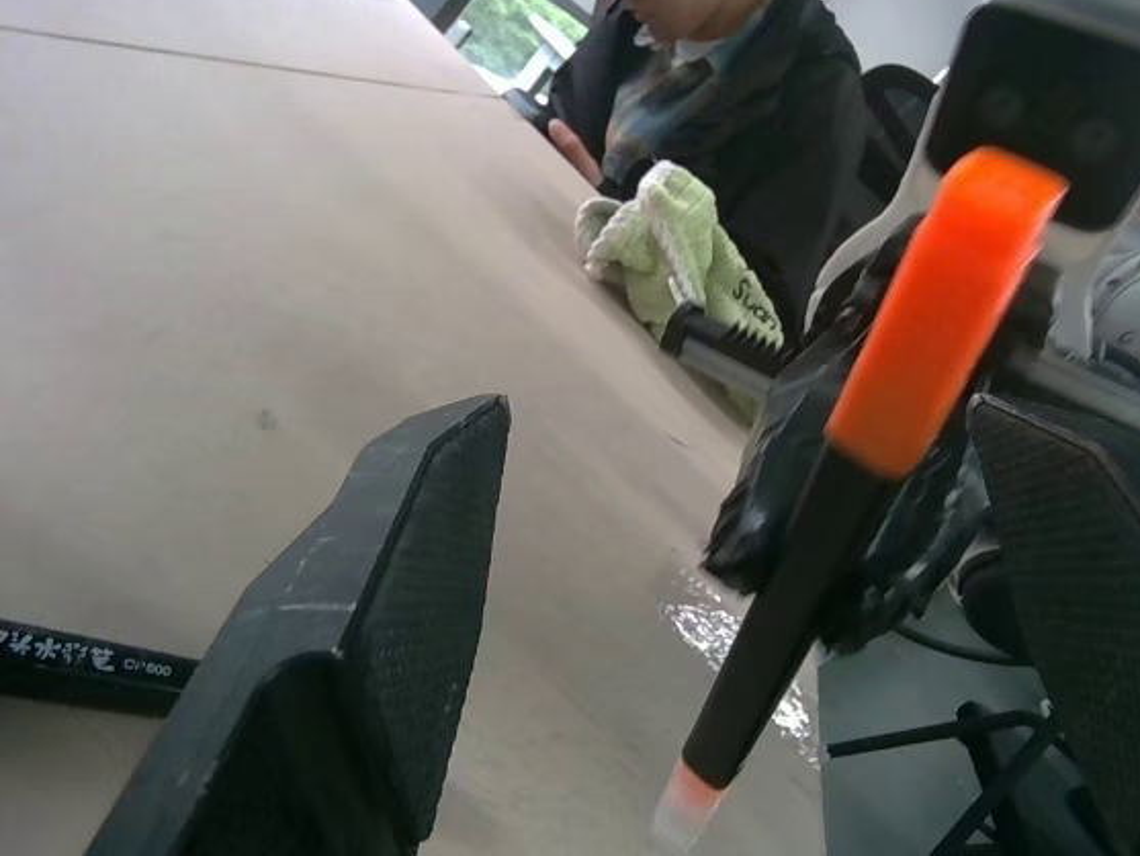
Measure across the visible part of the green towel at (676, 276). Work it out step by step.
True span ≈ 8.4 cm
Opposite edges: (629, 302), (734, 245)
Span in pixels = √((734 - 629)² + (302 - 245)²) = 119 px
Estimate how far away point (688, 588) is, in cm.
32.1
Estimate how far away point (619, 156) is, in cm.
93.3
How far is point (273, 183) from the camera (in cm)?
30.2
